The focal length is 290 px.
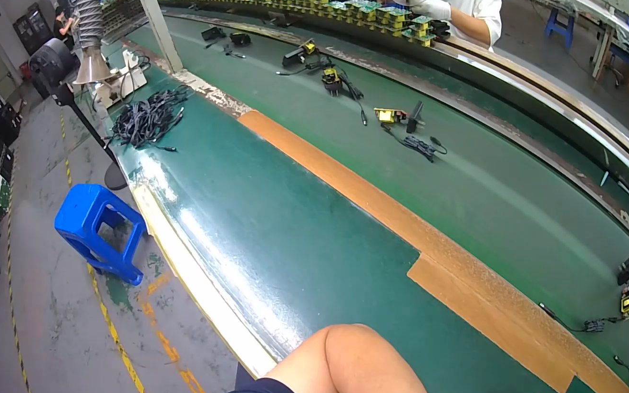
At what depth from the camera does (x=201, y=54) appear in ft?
2.99

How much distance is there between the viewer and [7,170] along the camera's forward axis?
183.6 cm

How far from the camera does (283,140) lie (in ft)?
1.93

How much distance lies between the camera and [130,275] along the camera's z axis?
3.888 feet

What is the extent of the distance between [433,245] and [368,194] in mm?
138

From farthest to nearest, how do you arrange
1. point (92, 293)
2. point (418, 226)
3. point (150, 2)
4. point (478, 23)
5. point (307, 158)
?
1. point (92, 293)
2. point (478, 23)
3. point (150, 2)
4. point (307, 158)
5. point (418, 226)

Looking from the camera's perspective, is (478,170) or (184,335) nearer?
(478,170)

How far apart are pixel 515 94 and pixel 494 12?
48.8 centimetres

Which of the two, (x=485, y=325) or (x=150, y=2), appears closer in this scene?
(x=485, y=325)

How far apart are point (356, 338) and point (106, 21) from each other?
2584 mm

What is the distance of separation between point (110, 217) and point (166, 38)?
1.10m

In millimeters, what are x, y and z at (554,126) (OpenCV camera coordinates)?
(572, -147, 501)

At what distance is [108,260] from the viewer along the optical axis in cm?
112.8

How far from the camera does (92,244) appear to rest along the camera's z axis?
3.320ft

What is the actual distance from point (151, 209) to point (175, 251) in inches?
4.61

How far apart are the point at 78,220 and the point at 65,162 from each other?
5.350 ft

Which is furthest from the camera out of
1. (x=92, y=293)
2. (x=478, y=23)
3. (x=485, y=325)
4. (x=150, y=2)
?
(x=92, y=293)

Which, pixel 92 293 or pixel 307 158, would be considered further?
pixel 92 293

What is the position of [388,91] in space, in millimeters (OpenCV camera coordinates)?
(180, -243, 647)

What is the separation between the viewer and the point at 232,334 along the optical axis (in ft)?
1.20

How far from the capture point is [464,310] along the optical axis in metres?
0.35

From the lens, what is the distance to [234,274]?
42.2cm

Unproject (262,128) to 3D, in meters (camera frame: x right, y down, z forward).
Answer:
(-0.112, -0.148, 0.616)
